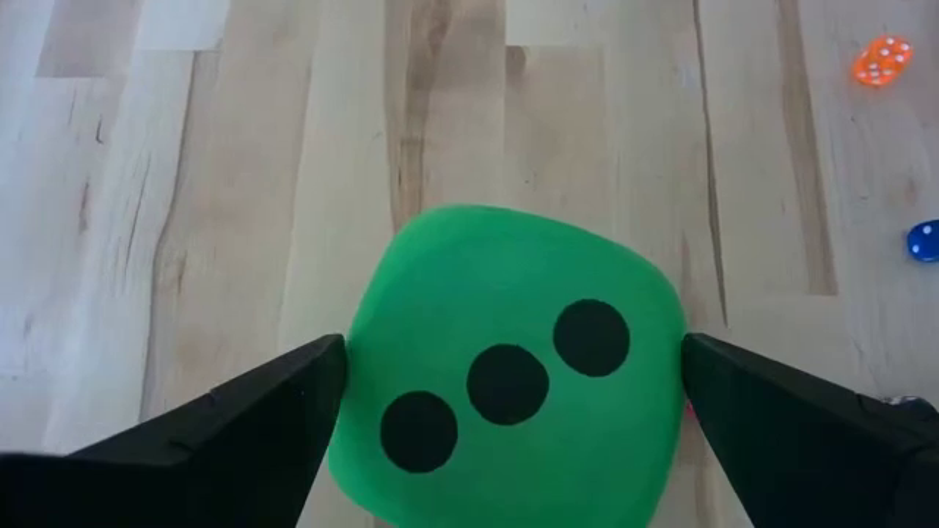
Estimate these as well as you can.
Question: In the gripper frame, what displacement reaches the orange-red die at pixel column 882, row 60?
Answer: right 6.2 in; up 2.7 in; forward 4.5 in

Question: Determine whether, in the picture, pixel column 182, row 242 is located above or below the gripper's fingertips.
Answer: above

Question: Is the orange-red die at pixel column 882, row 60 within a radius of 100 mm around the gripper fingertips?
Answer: no

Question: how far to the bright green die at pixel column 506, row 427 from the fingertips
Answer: around 0.7 in

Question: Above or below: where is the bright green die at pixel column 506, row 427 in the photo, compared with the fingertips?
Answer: below

